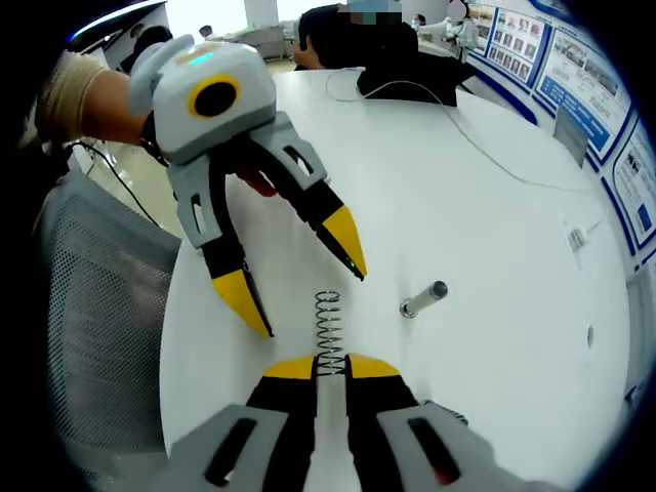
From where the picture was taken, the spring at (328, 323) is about 16.3 centimetres away.
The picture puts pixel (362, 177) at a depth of 23.1 centimetres.
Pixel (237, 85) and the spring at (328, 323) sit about 17.0 centimetres from each other.
